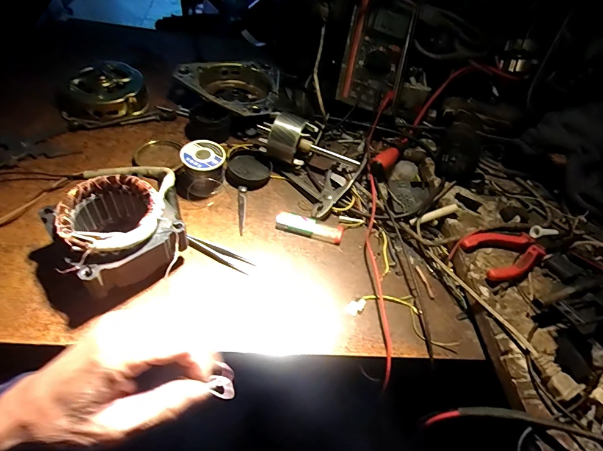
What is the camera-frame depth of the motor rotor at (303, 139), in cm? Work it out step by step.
Opposite edges: (267, 123), (356, 167)
Real size across the view ≈ 13.6 cm
Apparent size = √((356 - 267)² + (167 - 123)²) = 99 px
Focal length ≈ 360 px
Depth = focal length · real size / apparent size = 360 · 13.6 / 99 = 49.5 cm
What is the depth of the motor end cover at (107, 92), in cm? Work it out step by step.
Opposite edges: (56, 96), (148, 96)
Real size across the view ≈ 13.9 cm
Apparent size = 148 - 56 = 92 px
Depth = focal length · real size / apparent size = 360 · 13.9 / 92 = 54.4 cm
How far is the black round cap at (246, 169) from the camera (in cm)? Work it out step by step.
Opposite edges: (225, 169), (272, 169)
Real size across the view ≈ 6.2 cm
Apparent size = 272 - 225 = 47 px
Depth = focal length · real size / apparent size = 360 · 6.2 / 47 = 47.5 cm
